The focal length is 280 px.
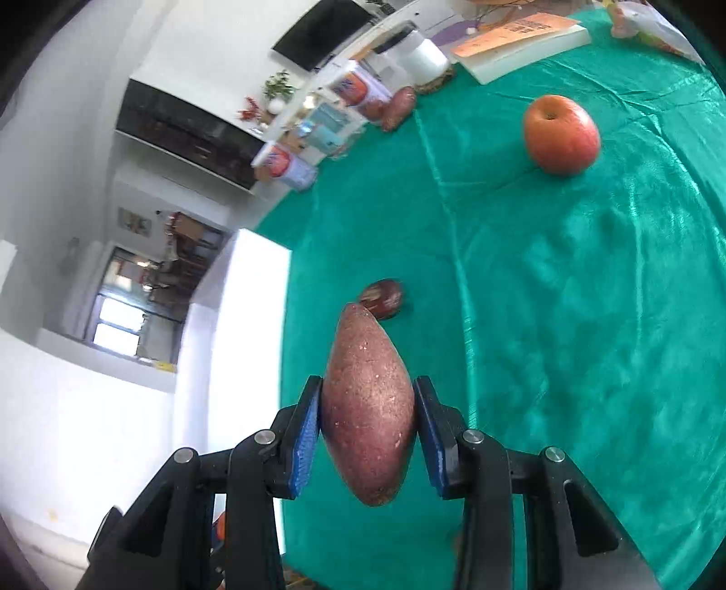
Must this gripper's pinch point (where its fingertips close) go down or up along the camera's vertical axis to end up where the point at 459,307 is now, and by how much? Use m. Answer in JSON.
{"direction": "up", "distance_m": 0.041}

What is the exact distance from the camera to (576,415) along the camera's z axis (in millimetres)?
124

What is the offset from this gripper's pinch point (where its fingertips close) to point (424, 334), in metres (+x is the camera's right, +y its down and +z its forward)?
(0.046, -0.019, 0.096)

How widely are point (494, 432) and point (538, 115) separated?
0.730 ft

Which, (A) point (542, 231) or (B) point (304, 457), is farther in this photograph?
(A) point (542, 231)

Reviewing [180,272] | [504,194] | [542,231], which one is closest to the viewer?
[542,231]

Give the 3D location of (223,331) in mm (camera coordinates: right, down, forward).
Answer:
(-198, 26, 351)

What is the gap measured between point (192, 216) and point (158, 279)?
1.357 meters

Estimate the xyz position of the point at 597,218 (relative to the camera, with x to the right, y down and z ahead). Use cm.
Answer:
(16.3, -6.7, 14.0)

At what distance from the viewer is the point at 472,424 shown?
0.561 feet

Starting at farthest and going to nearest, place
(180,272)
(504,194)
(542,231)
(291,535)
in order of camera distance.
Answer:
(180,272)
(291,535)
(504,194)
(542,231)

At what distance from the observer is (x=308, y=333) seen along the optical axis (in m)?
0.344

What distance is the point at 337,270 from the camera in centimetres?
33.9

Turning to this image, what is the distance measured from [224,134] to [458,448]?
3.463m

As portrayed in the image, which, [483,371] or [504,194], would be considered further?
[504,194]

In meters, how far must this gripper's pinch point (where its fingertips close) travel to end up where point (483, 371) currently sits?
0.094

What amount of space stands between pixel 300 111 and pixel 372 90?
122mm

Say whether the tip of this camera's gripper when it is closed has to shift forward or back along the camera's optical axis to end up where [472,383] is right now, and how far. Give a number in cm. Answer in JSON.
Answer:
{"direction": "forward", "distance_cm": 5.4}

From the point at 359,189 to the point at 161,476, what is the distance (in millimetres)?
384

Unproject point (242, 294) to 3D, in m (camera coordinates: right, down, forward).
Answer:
(-0.187, -0.028, 0.393)

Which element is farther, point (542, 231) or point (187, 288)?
point (187, 288)

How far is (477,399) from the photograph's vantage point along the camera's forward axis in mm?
176

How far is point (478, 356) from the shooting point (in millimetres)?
186

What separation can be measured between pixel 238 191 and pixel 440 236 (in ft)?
14.635

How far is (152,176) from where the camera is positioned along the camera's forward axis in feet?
9.853

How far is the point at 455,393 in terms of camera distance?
189 mm

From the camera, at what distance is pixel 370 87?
0.327 meters
